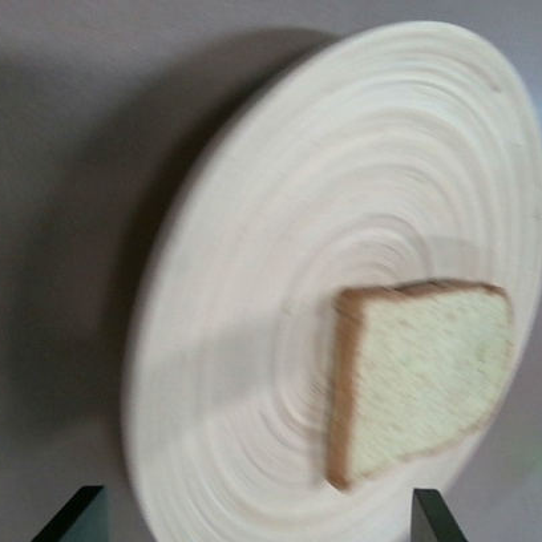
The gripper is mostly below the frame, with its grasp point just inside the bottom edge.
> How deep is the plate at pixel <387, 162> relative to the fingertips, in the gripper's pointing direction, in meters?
About 0.114m, forward only.
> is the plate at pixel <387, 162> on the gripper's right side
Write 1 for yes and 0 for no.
1
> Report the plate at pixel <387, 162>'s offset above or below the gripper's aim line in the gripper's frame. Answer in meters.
The gripper should go 0.137m up.
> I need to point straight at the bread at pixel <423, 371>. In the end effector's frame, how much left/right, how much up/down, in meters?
Go 0.090m right and 0.020m up.
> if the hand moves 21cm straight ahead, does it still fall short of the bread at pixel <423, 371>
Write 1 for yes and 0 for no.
0
